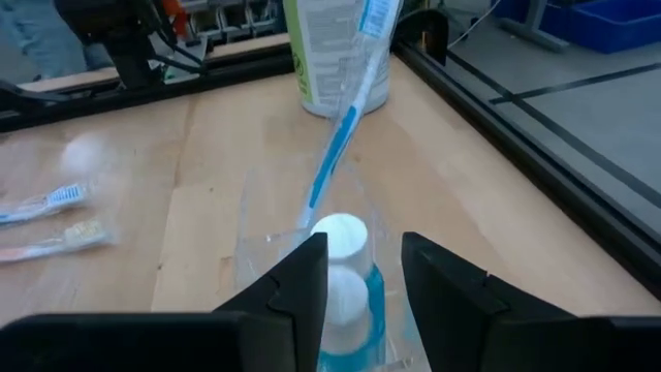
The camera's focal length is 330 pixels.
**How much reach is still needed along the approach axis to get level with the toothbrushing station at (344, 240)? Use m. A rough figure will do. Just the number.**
0.01

